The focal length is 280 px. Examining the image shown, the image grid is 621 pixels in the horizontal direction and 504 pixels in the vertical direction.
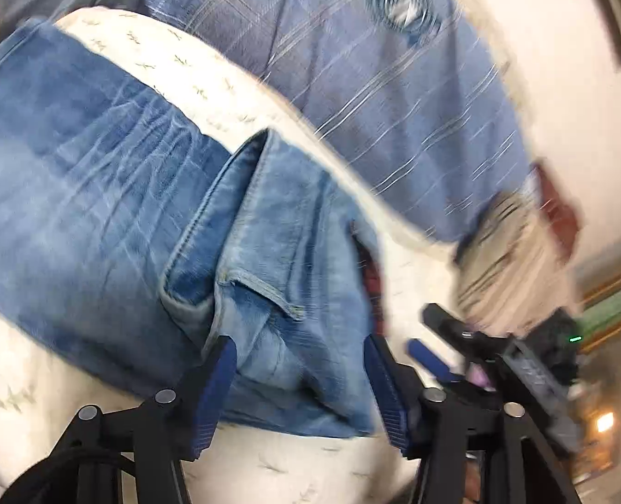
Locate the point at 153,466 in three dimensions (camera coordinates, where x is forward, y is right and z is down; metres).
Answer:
(0.041, -0.032, 0.045)

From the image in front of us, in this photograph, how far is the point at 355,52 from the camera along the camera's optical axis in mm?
356

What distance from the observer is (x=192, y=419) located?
6.2 cm

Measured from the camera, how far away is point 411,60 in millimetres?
366

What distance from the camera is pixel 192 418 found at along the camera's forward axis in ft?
0.203

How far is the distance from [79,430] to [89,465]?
1.0 cm

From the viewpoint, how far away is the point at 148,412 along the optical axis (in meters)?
0.058

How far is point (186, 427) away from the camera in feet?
0.193

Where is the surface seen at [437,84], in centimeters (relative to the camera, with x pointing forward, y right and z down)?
(37.7, 20.8, -27.4)

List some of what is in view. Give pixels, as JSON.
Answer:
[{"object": "cream bedsheet", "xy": [222, 86]}, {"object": "blue jeans", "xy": [79, 210]}, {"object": "pale wall", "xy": [573, 90]}, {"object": "blue striped blanket", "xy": [342, 59]}]

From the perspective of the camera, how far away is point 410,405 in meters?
0.071

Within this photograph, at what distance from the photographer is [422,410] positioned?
2.70 inches

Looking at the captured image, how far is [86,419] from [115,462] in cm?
1.5
